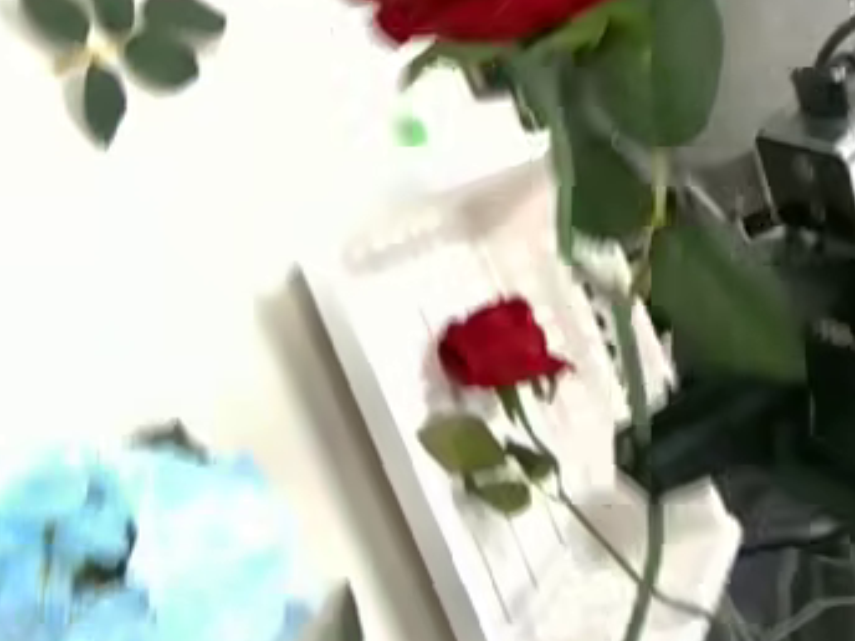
the red rose bloom at pixel (500, 344)/the serrated green leaf at pixel (53, 13) closer to camera ... the serrated green leaf
estimated width of the red rose bloom at pixel (500, 344) ... 7.4 centimetres
